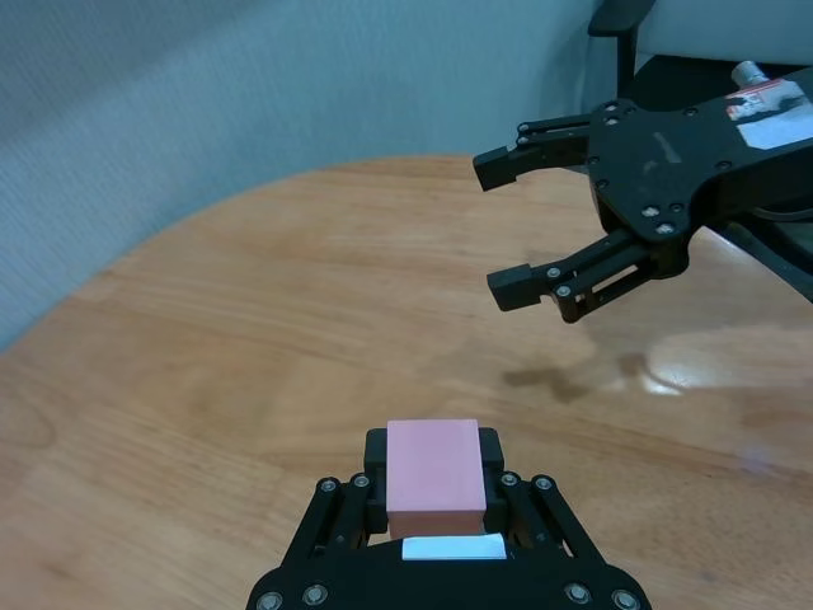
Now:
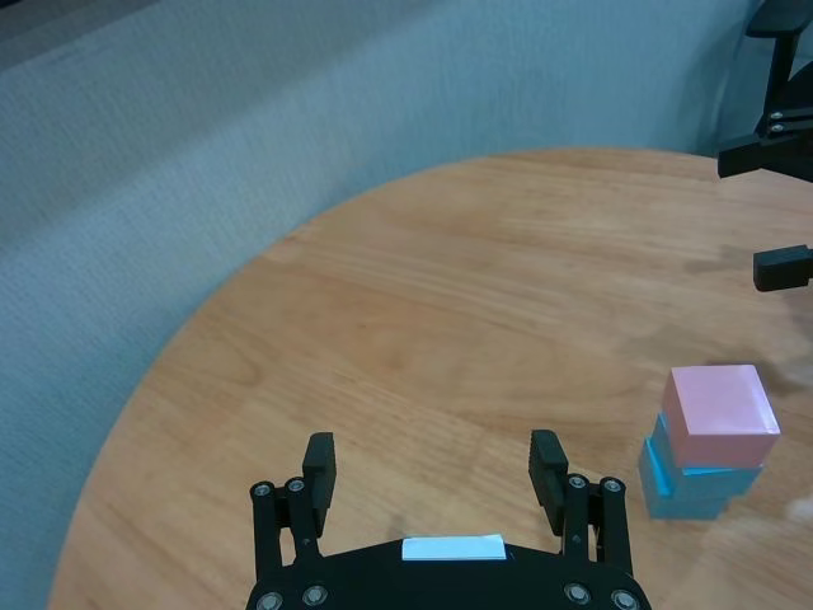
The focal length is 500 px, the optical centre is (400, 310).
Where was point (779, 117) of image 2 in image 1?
[525, 129]
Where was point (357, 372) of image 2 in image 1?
[160, 420]
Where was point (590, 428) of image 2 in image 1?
hidden
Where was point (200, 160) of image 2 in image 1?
out of view
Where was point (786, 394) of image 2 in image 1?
[571, 399]
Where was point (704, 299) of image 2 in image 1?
hidden
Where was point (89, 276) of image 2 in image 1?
out of view
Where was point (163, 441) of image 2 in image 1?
out of view
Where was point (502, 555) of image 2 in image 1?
on the gripper
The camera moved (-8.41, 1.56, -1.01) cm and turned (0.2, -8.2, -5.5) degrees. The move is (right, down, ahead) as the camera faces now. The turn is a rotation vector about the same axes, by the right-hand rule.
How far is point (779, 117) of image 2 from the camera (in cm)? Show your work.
In image 1: (525, 129)
Lens distortion: small
Corrected for the turn = (525, 129) rotated by (-0.2, 8.2, 5.5) degrees = (622, 139)
Parallax in x = 622 - 779 = -157 px
Pixels from centre = 622 - 400 = 222 px
Depth = (focal length × move right - pixels from centre × move ahead) / parallax = (500 × (-8.41) - 222 × (-1.01)) / (-157) = (-4205 - (-224.22)) / (-157) = -3980.78 / (-157) = 25.4 cm
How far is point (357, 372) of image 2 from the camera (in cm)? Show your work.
In image 1: (160, 420)
Lens distortion: small
Corrected for the turn = (160, 420) rotated by (-0.2, 8.2, 5.5) degrees = (234, 397)
Parallax in x = 234 - 357 = -123 px
Pixels from centre = 234 - 400 = -166 px
Depth = (focal length × move right - pixels from centre × move ahead) / parallax = (500 × (-8.41) - (-166) × (-1.01)) / (-123) = (-4205 - 167.66) / (-123) = -4372.66 / (-123) = 35.6 cm
